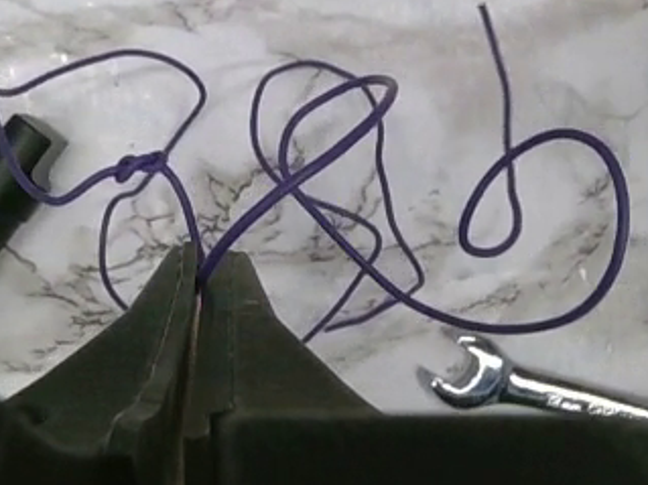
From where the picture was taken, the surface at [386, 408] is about 263 mm away.
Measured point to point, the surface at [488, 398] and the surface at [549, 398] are 20 mm apart.
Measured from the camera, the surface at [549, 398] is 269 mm away.
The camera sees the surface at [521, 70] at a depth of 256 mm.
